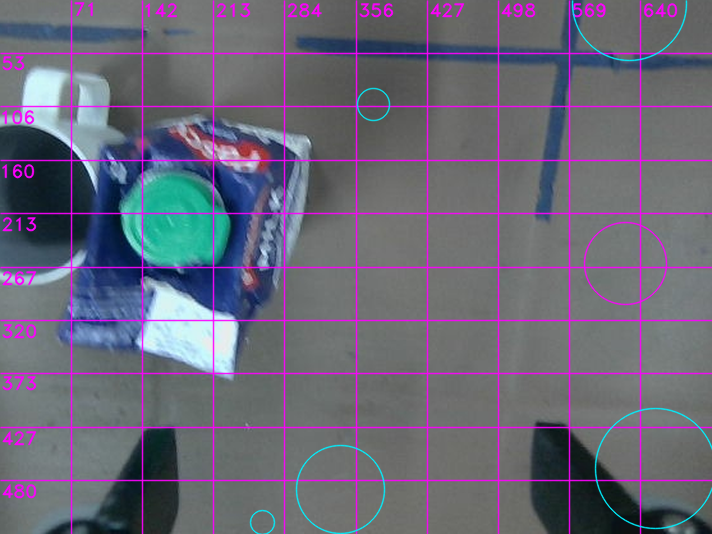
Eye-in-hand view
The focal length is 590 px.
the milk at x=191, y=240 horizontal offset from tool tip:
left by 2.2 inches
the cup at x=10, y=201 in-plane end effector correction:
left by 7.2 inches, up by 2.2 inches
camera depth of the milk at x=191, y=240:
8.9 inches
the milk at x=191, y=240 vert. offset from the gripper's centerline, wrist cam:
up by 1.9 inches
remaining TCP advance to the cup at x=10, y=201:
7.4 inches
